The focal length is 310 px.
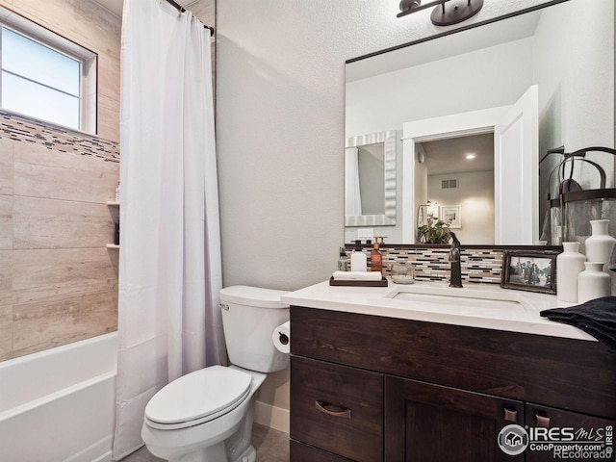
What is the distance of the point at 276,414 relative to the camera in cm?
182

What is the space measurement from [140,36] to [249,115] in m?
0.67

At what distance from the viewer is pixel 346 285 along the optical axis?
1.36 m

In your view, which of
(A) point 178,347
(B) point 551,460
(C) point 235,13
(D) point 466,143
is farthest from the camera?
(C) point 235,13

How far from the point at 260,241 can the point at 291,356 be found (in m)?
0.87

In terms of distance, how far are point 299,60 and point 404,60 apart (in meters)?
0.60

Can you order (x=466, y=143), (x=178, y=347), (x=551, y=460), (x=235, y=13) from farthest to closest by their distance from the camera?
(x=235, y=13)
(x=178, y=347)
(x=466, y=143)
(x=551, y=460)

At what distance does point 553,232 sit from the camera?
122 cm

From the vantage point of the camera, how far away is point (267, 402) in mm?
1862

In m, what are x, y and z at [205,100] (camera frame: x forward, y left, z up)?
(1.93, 0.64, 0.81)

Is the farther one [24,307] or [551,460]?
[24,307]

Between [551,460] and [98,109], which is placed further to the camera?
[98,109]

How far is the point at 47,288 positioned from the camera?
1.80 meters

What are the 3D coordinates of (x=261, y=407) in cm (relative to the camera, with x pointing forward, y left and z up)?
(188, 28, -107)

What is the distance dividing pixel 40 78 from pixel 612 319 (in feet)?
9.55

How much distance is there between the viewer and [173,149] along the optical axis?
5.70ft

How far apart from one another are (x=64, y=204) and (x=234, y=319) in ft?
4.24

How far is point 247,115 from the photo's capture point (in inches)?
77.1

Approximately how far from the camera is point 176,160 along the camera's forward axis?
5.73 feet

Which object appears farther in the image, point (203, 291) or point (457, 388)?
point (203, 291)

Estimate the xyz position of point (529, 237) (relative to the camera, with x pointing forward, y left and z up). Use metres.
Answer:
(1.27, -0.91, -0.03)

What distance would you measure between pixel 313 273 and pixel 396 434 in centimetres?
89

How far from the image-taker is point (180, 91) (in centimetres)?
177
